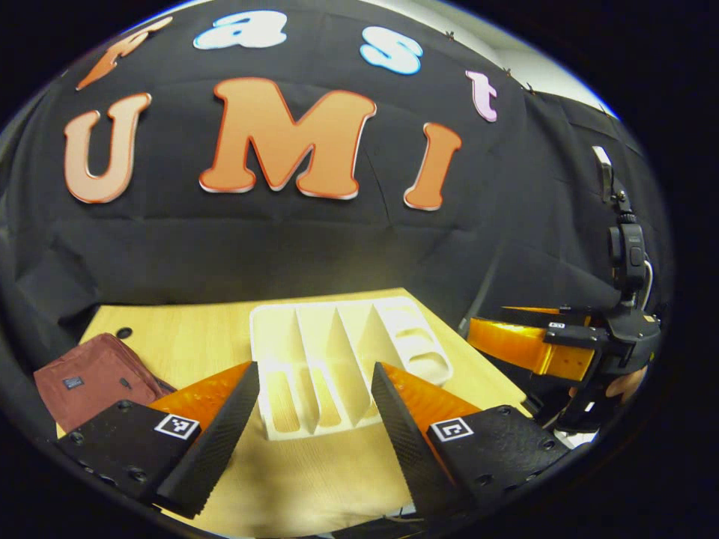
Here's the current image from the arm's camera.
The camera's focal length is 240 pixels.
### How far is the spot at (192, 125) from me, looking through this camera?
Estimated at 31.0 centimetres.

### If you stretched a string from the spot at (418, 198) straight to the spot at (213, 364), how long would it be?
Approximately 70.9 centimetres.

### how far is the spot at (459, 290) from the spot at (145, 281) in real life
The distance is about 120.4 centimetres.

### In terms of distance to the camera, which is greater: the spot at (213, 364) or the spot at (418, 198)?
The spot at (418, 198) is further away.

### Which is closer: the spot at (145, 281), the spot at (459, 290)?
I'd say the spot at (145, 281).

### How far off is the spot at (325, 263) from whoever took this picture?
About 66.5 centimetres from the camera.

